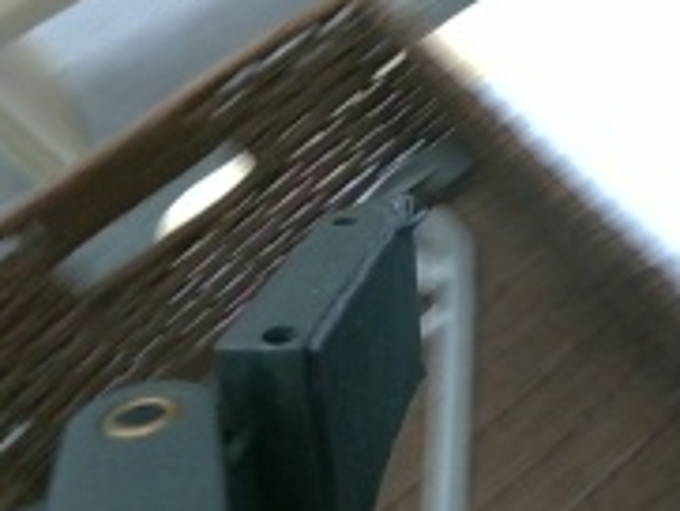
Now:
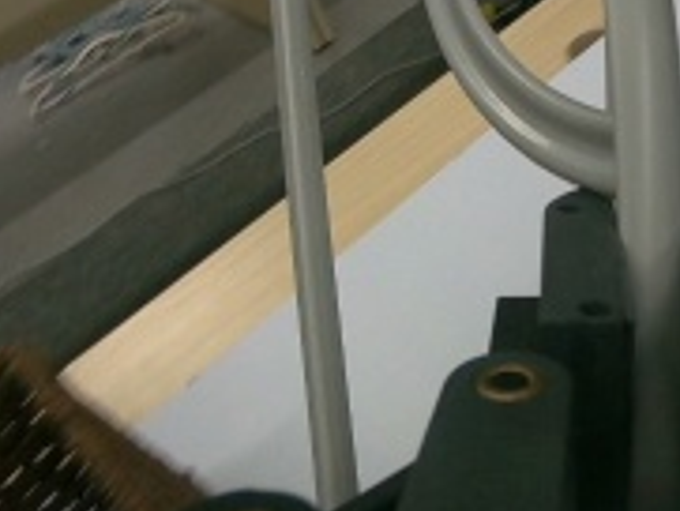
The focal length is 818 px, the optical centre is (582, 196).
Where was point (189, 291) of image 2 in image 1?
[468, 21]
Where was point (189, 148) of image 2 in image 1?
out of view
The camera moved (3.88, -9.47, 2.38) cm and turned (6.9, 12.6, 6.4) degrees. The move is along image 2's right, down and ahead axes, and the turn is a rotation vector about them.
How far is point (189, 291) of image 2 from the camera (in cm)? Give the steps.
In image 1: (468, 21)
Lens distortion: small
Without the rotation = (468, 21) rotated by (-6.9, -12.6, -6.4) degrees = (265, 139)
Disparity in y = 139 - 291 = -152 px
Pixels from centre = 139 - 196 = -57 px
Depth = (focal length * move down - pixels from centre * move ahead) / disparity = (818 * (-9.47) - (-57) * 2.38) / (-152) = (-7746.46 - (-135.66)) / (-152) = -7610.8 / (-152) = 50.1 cm
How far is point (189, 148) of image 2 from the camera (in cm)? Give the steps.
In image 1: out of view, so can't triangulate
Depth by eye ≈ 170.7 cm
